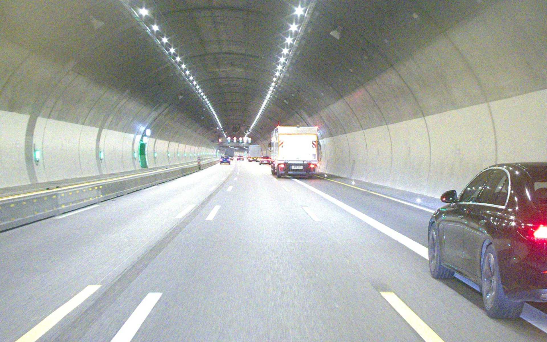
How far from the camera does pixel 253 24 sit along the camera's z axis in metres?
49.3

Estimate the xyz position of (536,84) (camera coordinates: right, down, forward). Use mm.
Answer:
(6216, -1926, 22888)

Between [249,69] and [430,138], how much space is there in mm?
39550

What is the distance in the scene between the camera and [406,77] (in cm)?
3770

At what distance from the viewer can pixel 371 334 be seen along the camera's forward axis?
8.45 metres

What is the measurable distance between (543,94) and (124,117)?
49265 millimetres

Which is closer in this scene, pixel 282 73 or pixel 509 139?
pixel 509 139

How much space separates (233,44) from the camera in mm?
59875

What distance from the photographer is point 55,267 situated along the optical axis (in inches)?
513

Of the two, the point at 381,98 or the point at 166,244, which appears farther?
the point at 381,98

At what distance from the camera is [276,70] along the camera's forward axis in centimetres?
7238

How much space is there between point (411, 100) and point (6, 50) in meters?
16.4

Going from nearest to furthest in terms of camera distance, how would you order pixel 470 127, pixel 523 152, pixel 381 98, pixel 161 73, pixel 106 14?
pixel 523 152
pixel 470 127
pixel 106 14
pixel 381 98
pixel 161 73

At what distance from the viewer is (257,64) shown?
71408mm

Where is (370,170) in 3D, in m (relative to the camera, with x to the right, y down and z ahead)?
(5.97, 0.20, 59.16)

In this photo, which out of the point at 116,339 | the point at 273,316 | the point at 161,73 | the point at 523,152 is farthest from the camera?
the point at 161,73

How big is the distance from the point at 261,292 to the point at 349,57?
116ft

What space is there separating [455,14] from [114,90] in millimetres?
34909

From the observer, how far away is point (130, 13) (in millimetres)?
40849

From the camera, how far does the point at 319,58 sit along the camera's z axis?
174 ft

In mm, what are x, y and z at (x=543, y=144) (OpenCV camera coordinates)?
(6509, -537, 23417)

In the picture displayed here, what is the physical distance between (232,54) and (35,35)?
105ft

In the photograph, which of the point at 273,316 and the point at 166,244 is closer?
the point at 273,316
